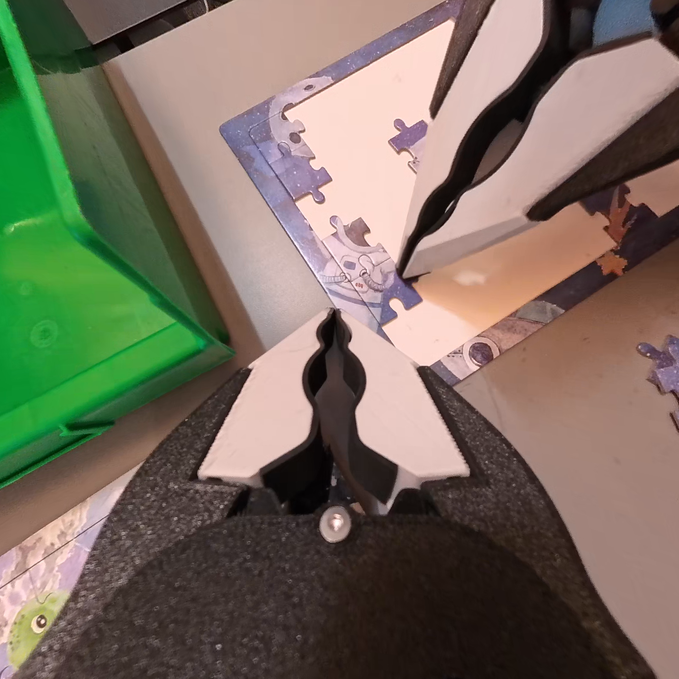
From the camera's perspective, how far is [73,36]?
15.3 centimetres

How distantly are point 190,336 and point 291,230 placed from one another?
0.309ft

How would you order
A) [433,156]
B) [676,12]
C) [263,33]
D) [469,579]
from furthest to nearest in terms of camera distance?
[263,33], [433,156], [676,12], [469,579]

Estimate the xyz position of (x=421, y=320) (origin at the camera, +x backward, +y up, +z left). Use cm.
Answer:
(-15.4, 1.0, -4.5)

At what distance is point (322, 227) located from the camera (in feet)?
0.56

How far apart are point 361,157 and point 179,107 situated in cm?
13.1

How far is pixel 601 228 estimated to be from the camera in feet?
0.52

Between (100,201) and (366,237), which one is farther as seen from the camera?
(366,237)

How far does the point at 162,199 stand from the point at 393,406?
0.598ft

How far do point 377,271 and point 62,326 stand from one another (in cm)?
18.3

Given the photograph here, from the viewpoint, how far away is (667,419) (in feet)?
0.45

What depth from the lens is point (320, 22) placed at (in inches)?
7.93

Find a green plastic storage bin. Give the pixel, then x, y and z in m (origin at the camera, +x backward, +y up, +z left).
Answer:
(55, 257), at (-0.173, 0.050, 0.173)

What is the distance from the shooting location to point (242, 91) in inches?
7.60

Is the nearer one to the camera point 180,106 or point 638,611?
point 638,611

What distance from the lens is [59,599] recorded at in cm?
13.4

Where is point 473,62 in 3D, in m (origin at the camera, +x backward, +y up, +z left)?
(-0.099, 0.096, -0.046)

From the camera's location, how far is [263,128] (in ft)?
0.61
